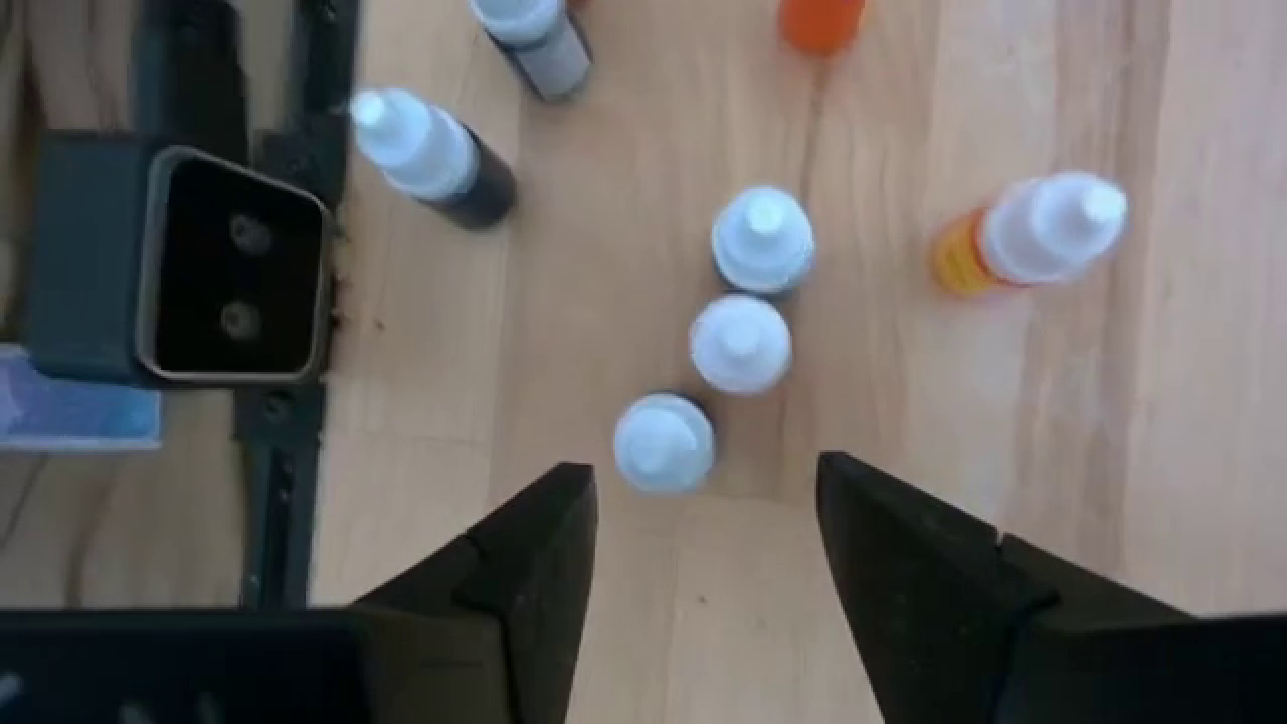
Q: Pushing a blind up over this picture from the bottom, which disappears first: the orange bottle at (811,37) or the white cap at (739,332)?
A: the white cap
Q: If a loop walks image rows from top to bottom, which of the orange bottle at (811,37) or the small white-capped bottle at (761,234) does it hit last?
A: the small white-capped bottle
